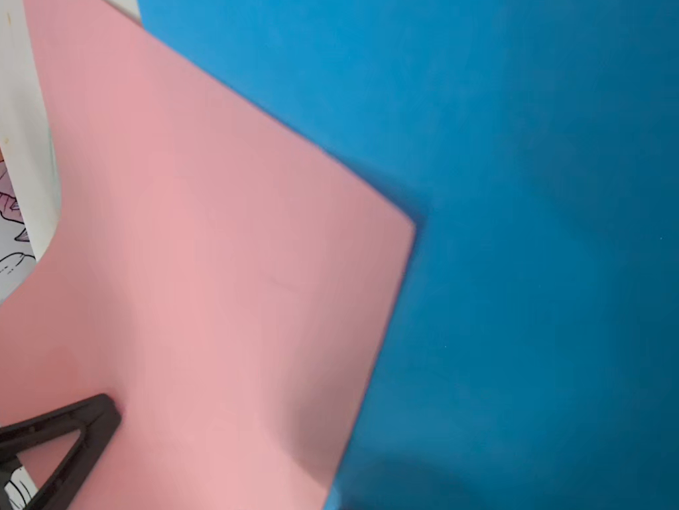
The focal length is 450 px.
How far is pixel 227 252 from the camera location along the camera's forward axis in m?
0.09

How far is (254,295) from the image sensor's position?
0.306ft

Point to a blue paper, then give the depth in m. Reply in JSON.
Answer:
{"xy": [628, 202], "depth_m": 0.045}

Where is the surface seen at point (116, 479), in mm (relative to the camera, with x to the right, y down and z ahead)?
(-102, 95, 188)

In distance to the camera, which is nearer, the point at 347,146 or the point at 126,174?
the point at 347,146

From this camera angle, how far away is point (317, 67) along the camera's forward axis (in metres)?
0.06

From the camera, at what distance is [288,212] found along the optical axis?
76 millimetres

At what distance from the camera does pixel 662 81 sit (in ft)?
0.14

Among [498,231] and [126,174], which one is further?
[126,174]

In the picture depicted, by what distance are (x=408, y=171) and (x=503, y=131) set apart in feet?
0.04

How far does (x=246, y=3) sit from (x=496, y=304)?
53 mm

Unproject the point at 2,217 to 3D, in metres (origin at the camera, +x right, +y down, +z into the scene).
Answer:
(-0.316, -0.033, 0.385)

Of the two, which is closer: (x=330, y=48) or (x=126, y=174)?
(x=330, y=48)

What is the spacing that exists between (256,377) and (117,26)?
8.2cm

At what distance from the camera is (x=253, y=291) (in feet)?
0.30

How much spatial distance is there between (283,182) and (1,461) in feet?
0.65

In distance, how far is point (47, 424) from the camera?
180mm

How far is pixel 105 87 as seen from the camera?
11.1 cm
